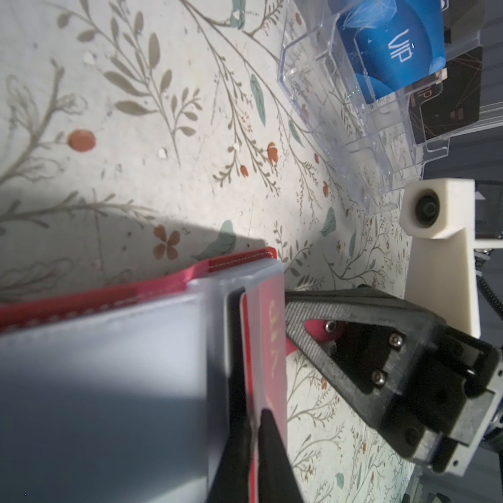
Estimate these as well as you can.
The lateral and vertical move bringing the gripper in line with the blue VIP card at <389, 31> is 85mm to the right and 125mm up.
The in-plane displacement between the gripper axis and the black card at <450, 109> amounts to 175mm to the right and 83mm up.
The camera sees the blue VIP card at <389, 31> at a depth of 180mm.
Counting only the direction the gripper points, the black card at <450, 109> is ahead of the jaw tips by 224mm.
